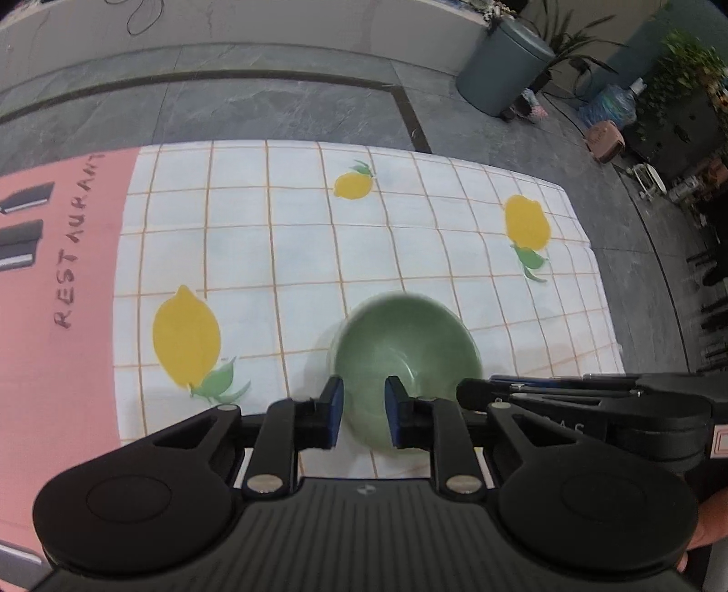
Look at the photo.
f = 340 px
- From this vantage point, how far off is the green bowl at (x=405, y=351)?
(a) 216 mm (b) 144 mm
- (a)
- Depth estimate for the lemon-print tablecloth at (x=282, y=255), please.
(a) 112 mm (b) 244 mm
- (b)
- Compute the depth of pixel (x=371, y=217) in camera coordinates.
(a) 591 mm (b) 282 mm
- (b)
